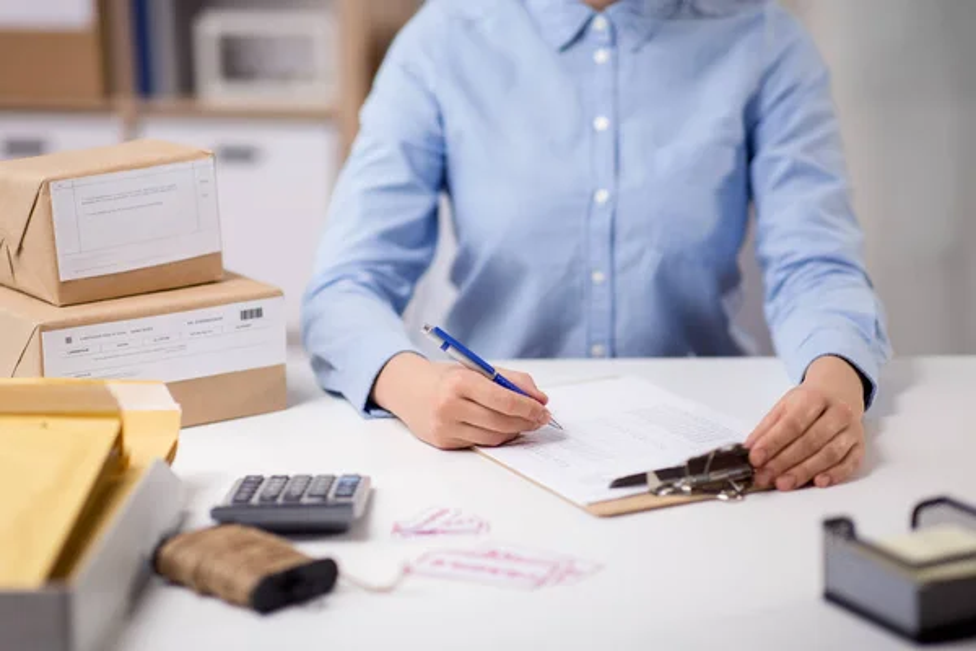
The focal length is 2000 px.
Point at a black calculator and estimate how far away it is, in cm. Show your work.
Position in the image: (296, 503)
Endpoints: (210, 510), (368, 500)
Span in pixels = sqrt((368 - 210)^2 + (510 - 500)^2) = 158 px
True span: about 12.1 cm
Depth = focal length * true span / span in pixels = 2000 * 12.1 / 158 = 153.2 cm
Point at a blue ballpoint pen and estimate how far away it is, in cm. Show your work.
Position in the image: (474, 362)
Endpoints: (423, 327), (562, 425)
Span in pixels = sqrt((562 - 423)^2 + (425 - 327)^2) = 170 px
True span: about 14.7 cm
Depth = focal length * true span / span in pixels = 2000 * 14.7 / 170 = 172.9 cm
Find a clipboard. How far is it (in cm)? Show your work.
Position in the image: (675, 484)
Endpoints: (477, 451), (753, 474)
Span in pixels = sqrt((753 - 477)^2 + (474 - 451)^2) = 277 px
True span: about 22.4 cm
Depth = focal length * true span / span in pixels = 2000 * 22.4 / 277 = 161.7 cm
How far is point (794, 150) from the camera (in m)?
2.138
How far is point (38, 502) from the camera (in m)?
1.437
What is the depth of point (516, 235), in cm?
219.8
